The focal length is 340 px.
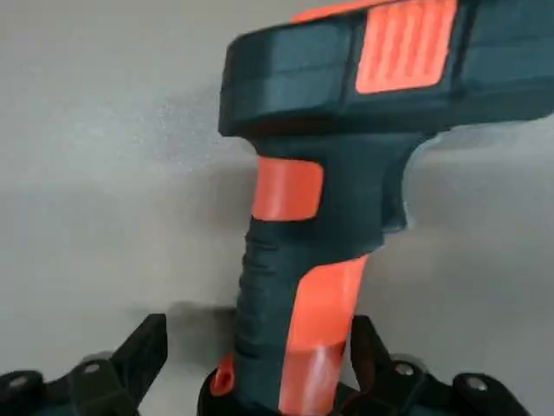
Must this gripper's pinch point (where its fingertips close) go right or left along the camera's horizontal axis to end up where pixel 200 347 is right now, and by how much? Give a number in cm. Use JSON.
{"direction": "left", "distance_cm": 3.0}

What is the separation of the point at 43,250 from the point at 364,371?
0.152 meters

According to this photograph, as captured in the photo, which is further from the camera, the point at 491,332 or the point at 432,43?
the point at 491,332

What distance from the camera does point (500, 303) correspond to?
0.513ft

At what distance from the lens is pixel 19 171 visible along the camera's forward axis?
0.502ft

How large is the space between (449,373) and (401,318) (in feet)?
0.123

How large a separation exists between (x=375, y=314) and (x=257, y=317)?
0.228ft

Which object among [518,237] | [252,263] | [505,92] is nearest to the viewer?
[505,92]

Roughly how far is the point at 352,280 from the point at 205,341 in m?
0.087

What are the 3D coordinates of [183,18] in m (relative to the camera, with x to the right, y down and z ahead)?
(-0.041, -0.083, 0.143)

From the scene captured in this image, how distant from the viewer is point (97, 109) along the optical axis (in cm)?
14.9

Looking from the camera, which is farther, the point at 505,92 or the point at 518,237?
the point at 518,237

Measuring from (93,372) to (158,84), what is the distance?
11.4 cm

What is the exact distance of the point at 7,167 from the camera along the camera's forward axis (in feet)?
0.502

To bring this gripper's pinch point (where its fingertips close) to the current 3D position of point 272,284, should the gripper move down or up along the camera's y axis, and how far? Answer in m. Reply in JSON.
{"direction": "up", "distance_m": 0.027}

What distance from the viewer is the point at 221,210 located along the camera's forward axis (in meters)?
0.153

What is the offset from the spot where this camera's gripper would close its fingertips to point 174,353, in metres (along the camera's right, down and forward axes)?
(-0.043, 0.018, 0.007)

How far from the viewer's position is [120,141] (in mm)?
151

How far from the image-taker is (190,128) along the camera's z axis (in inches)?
5.87

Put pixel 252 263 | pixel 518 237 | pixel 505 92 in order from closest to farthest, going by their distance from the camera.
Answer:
1. pixel 505 92
2. pixel 252 263
3. pixel 518 237

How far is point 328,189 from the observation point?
0.338 ft

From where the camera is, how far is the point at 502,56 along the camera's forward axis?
0.079 metres

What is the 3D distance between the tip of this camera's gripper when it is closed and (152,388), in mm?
66

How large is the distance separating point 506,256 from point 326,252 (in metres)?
0.101

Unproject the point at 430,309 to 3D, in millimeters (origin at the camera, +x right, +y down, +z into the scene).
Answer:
(72, 46, 157)

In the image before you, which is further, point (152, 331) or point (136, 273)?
point (136, 273)

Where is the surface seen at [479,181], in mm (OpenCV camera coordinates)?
(90, -14, 149)
